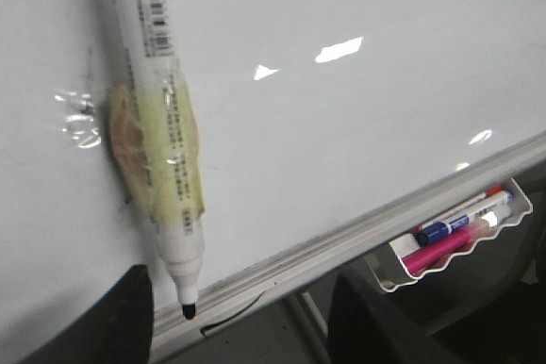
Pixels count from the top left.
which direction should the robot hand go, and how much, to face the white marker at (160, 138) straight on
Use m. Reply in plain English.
The sideways and vertical offset from the gripper's axis to the white marker at (160, 138) is 0.025m to the left and 0.030m up.
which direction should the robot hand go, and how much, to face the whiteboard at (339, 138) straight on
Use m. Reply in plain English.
For a straight-on approach to the whiteboard at (339, 138), shift the end effector 0.045m to the right and 0.009m up.
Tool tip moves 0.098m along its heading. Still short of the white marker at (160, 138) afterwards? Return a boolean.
false
